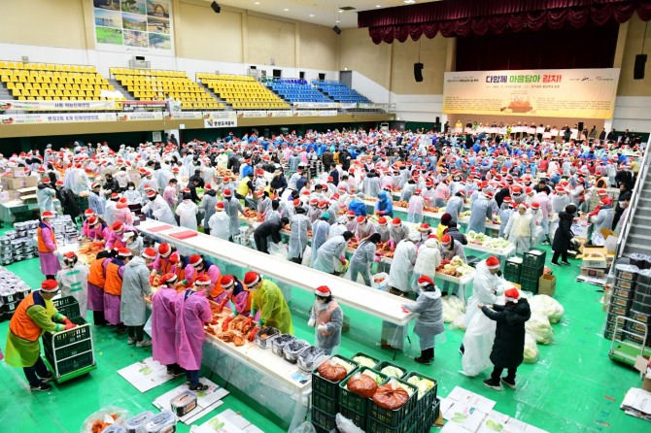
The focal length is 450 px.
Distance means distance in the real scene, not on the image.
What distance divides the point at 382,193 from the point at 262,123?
1752cm

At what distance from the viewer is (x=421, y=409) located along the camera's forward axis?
4.29 m

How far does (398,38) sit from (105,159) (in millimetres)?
21022

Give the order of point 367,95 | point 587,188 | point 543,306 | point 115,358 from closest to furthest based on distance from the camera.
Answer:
point 115,358 → point 543,306 → point 587,188 → point 367,95

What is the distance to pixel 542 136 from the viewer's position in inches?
1099

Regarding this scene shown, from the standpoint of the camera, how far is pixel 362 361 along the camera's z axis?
4.82m

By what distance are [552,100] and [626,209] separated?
21423 mm

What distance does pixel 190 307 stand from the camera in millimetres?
5203

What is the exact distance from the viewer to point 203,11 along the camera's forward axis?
27984mm

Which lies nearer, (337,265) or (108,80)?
(337,265)

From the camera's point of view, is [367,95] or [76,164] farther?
[367,95]

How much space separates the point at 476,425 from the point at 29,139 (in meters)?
21.2

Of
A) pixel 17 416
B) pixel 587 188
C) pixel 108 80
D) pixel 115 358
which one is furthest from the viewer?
pixel 108 80

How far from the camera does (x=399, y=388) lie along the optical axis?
3986 millimetres

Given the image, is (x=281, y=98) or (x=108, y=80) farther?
(x=281, y=98)

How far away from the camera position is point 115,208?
952 cm

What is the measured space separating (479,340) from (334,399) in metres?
2.54

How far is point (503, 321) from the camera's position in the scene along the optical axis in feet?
17.6

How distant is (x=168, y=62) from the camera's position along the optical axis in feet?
88.4

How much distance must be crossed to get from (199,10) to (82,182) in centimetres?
1876

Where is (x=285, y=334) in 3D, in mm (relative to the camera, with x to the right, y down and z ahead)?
(-468, 1371, 5215)

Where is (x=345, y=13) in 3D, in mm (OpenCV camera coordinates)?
(1378, -14081, 31062)

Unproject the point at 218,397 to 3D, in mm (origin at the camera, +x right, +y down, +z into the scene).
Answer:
(-1294, 2185, 5414)
